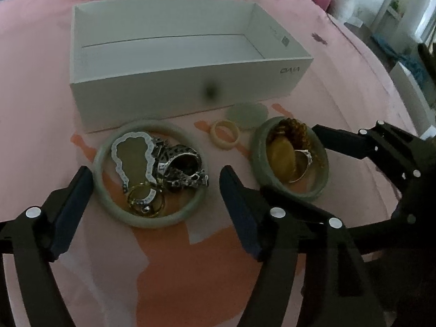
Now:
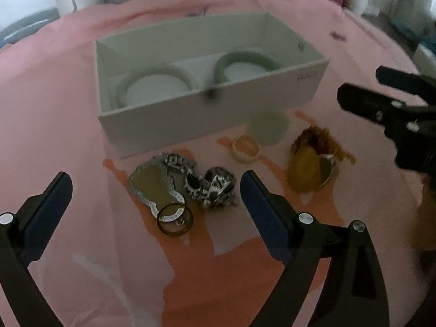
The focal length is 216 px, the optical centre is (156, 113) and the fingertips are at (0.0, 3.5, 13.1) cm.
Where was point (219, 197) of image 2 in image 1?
[194, 182]
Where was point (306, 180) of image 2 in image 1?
[279, 172]
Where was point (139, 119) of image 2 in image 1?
[116, 90]
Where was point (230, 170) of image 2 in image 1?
[206, 156]
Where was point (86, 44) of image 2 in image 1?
[64, 11]
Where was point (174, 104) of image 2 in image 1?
[152, 78]
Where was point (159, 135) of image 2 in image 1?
[133, 110]
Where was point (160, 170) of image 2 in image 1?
[133, 149]
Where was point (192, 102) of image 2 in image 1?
[170, 79]
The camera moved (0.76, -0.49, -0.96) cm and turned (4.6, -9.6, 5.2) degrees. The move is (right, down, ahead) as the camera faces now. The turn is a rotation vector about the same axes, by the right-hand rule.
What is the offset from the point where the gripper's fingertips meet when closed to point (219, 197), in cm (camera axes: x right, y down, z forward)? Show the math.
Match in image 1: (194, 182)
Lens distortion: too large to triangulate
Estimated depth ~ 11.4 cm
Right of the camera ~ 3.6 cm
Down from the camera ~ 4.8 cm
Offset = (right, down, depth) - fingertips = (3.6, 4.8, 11.4) - (0.0, 3.5, 13.1) = (3.6, 1.3, -1.7) cm
Is that point where the fingertips would close? maybe
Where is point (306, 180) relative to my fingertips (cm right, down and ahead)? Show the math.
Match in image 1: (279, 172)
Lens distortion: too large to triangulate
Estimated depth ~ 11.1 cm
Right of the camera ~ 9.7 cm
Down from the camera ~ 4.3 cm
Offset = (right, down, depth) - fingertips = (9.7, 4.3, 11.1) - (0.0, 3.5, 13.1) = (9.7, 0.8, -2.0) cm
Is that point where the fingertips would close? no
